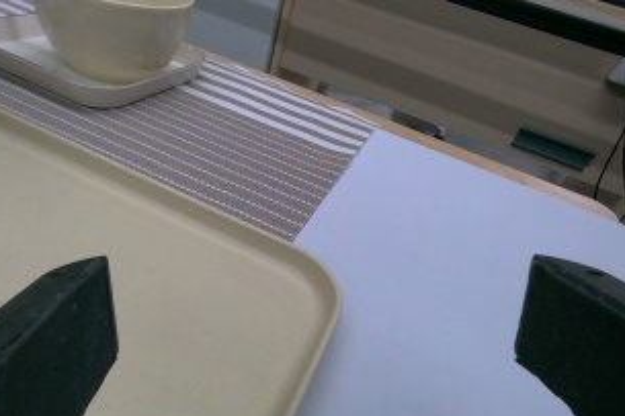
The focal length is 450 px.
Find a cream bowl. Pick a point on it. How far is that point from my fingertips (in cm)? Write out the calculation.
Where the fingertips would meet: pixel (313, 271), depth ≈ 11.2 cm
Cream bowl: pixel (113, 37), depth ≈ 31.0 cm
Ahead = object depth − fingertip depth = 31.0 − 11.2 = 19.8 cm
Right of the fingertips ≈ -12.4 cm
Down from the fingertips ≈ -15.2 cm
Straight-line distance = √(ahead² + right² + down²) = √(19.8² + (-12.4)² + (-15.2)²) = 27.9 cm
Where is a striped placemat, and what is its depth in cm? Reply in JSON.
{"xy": [234, 140], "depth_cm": 32.8}
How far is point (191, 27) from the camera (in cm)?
152.0
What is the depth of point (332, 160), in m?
0.338
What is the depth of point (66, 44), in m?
0.322
